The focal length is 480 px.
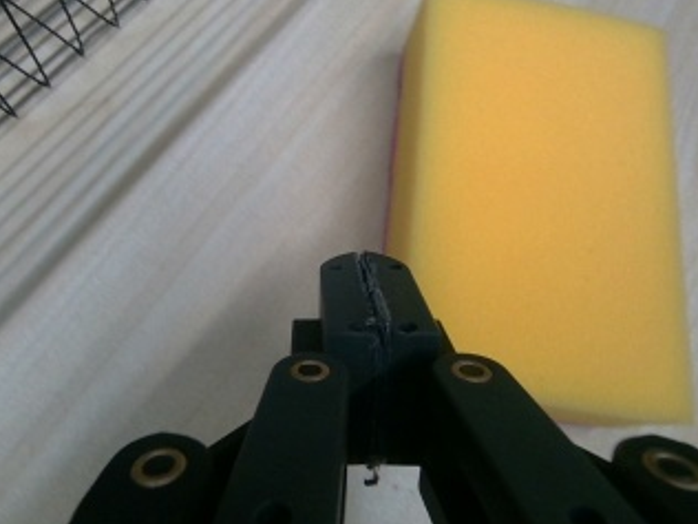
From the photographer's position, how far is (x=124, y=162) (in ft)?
0.425

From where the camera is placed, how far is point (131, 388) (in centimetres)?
11.7

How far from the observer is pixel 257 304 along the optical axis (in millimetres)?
128

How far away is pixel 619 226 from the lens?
0.122 m

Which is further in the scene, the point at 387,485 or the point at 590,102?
the point at 590,102

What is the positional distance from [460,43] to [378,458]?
0.336 ft

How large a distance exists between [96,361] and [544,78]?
0.136m

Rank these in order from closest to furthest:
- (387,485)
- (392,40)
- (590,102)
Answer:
(387,485), (590,102), (392,40)

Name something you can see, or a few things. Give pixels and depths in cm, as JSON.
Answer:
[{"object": "sponge", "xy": [542, 204], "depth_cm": 11.9}]

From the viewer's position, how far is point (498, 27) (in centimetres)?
12.9

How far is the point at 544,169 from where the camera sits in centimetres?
12.1

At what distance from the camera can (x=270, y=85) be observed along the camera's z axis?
0.476 feet

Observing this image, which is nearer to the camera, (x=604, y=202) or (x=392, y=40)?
(x=604, y=202)

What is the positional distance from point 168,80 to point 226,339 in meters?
0.078

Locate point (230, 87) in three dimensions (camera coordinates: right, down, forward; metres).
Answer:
(-0.036, -0.053, 0.142)

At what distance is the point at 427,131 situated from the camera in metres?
0.118

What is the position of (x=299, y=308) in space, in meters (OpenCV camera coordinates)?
(-0.014, 0.013, 0.130)

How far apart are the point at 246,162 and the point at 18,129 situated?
0.063 meters
